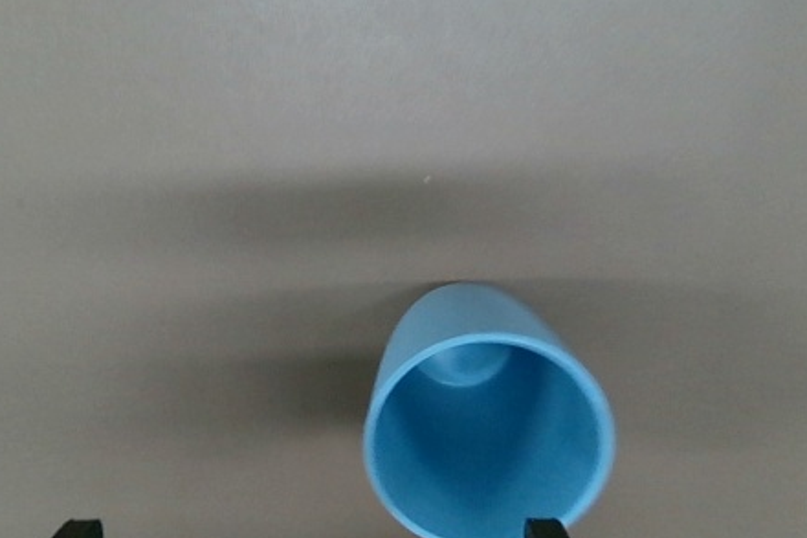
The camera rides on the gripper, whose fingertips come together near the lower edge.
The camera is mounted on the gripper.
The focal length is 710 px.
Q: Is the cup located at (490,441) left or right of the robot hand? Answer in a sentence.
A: Aligning the TCP with the cup located at (490,441) requires a shift to the right.
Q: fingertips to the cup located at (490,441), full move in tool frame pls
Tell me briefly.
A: Move 6.6 cm right, 2.6 cm down and 14.1 cm forward.
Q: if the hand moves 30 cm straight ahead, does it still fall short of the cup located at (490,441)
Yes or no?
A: No.
